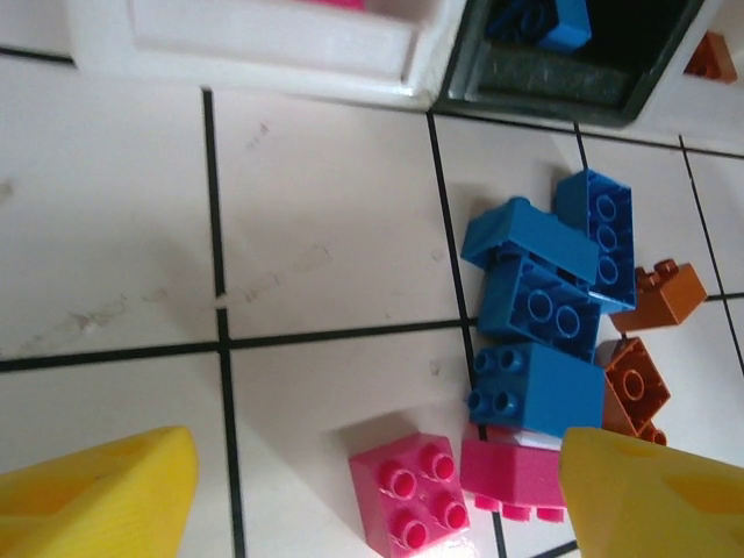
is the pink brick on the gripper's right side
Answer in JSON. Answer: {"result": true}
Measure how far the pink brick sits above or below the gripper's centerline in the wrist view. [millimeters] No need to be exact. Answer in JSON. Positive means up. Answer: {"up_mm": -58}
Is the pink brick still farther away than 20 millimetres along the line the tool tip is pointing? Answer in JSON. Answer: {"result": true}
